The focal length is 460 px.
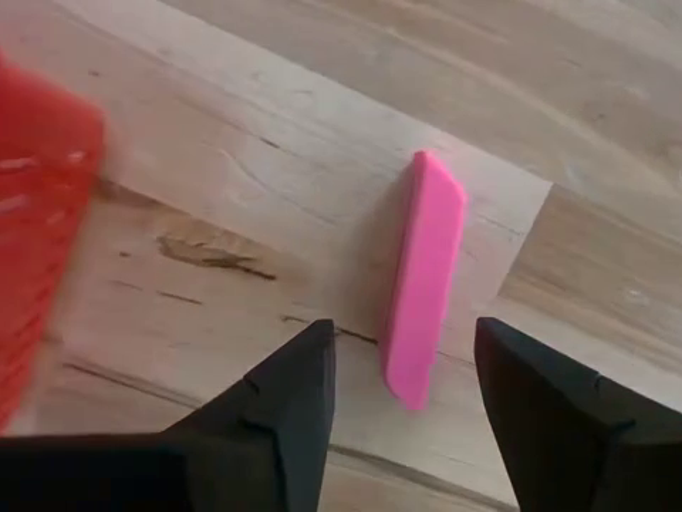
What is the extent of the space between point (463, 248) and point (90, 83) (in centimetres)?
10.1

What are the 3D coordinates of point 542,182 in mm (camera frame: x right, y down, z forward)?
(52, -19, 116)

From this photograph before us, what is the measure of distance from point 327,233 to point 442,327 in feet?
0.13

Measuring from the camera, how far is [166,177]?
0.392 ft

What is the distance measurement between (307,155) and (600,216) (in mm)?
78

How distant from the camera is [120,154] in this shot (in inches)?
4.69

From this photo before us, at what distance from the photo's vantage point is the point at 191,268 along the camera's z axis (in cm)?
12.4

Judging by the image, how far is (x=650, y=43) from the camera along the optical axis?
0.11m

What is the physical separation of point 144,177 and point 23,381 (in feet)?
0.21

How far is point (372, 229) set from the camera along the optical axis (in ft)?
0.39

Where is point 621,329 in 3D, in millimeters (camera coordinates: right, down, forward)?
(78, 20, 122)

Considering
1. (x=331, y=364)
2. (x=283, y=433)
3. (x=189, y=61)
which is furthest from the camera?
(x=189, y=61)

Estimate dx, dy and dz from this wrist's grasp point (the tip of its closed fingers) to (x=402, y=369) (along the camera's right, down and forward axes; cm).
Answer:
(-0.4, 0.6, -0.4)

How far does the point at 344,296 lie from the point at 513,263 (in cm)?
4.6

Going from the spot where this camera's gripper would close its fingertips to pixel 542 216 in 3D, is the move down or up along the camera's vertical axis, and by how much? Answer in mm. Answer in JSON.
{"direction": "up", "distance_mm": 30}

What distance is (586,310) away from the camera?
121mm

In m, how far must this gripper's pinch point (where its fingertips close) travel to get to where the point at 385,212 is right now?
0.03

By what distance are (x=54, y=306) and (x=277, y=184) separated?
0.224 feet

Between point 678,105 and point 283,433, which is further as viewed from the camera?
point 678,105

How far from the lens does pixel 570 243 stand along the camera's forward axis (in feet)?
0.39

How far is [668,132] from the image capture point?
0.368 feet

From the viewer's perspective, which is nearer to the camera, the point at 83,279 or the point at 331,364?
the point at 331,364

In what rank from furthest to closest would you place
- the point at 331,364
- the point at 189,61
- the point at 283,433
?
the point at 189,61
the point at 331,364
the point at 283,433

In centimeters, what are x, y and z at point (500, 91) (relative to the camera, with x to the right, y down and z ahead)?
(4.0, -4.1, 11.2)

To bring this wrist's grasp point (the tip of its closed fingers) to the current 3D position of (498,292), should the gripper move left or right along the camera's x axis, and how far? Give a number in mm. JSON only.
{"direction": "right", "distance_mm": 24}

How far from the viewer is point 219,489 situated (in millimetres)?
42

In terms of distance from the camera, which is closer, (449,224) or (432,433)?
(449,224)
